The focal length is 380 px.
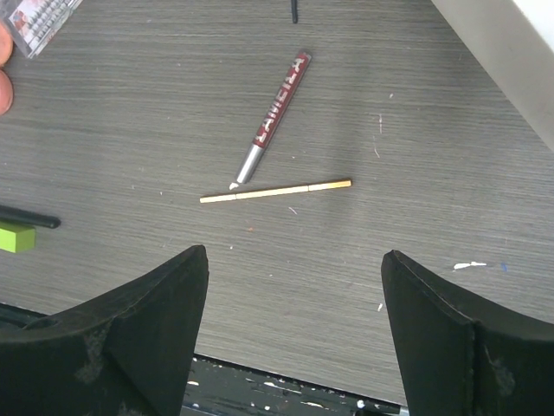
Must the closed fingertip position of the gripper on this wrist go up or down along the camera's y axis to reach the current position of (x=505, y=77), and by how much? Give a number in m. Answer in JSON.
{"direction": "up", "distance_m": 0.078}

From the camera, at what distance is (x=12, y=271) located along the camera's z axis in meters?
0.481

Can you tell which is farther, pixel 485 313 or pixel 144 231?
pixel 144 231

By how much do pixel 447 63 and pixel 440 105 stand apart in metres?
0.034

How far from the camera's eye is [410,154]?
0.324m

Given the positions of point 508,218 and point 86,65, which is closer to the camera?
point 508,218

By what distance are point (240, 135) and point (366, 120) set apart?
12.2 centimetres

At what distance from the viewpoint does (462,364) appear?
2.92 inches

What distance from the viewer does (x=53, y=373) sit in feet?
0.192

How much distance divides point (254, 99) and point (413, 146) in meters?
0.154

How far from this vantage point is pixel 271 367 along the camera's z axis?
0.393 m

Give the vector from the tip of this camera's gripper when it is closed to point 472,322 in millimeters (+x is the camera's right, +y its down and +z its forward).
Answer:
(33, 3, -76)

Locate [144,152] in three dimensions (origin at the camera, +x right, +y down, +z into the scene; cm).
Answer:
(-13.8, -5.8, 40.2)

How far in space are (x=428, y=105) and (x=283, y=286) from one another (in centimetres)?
21.7

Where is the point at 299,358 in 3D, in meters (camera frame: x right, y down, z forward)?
(0.024, 0.155, 0.382)

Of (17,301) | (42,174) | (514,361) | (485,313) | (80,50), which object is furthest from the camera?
(17,301)

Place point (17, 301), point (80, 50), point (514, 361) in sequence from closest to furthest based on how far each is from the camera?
point (514, 361)
point (80, 50)
point (17, 301)

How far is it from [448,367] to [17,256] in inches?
20.91

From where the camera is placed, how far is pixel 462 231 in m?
0.319

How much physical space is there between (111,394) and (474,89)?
330mm

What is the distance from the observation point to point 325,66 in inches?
13.21

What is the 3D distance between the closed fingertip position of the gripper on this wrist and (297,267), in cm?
22.4

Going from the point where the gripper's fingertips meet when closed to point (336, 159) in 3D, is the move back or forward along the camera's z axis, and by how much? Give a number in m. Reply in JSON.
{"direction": "forward", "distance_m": 0.195}

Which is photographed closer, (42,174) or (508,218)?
(508,218)

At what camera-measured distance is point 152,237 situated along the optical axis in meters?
0.414

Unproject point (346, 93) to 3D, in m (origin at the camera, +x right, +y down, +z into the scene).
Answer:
(0.063, -0.103, 0.333)

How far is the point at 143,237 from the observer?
1.370 feet
